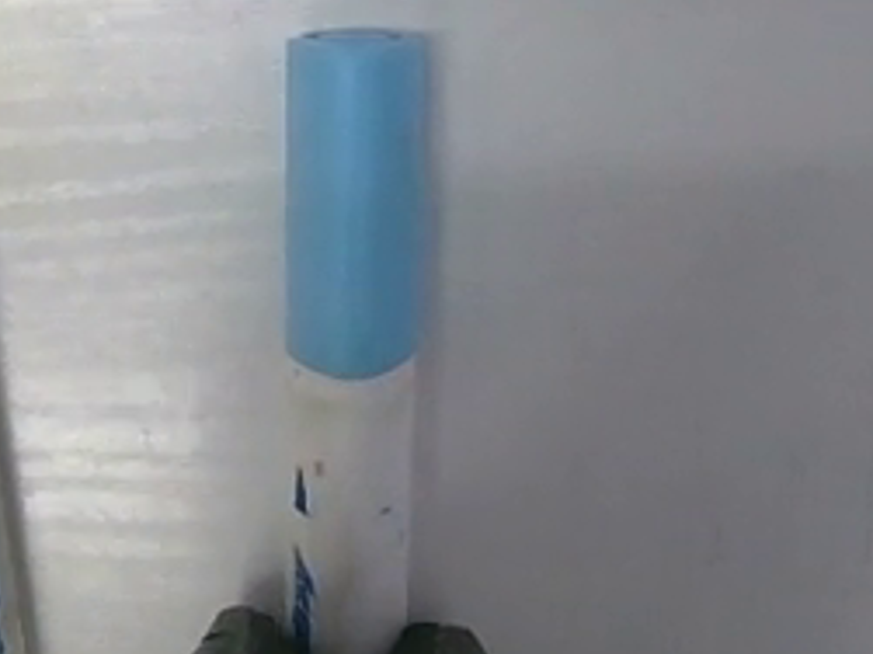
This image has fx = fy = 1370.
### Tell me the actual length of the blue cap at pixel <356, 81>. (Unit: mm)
around 31 mm

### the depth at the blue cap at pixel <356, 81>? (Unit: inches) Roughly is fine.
around 5 in

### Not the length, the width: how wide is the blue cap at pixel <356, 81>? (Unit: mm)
around 13 mm

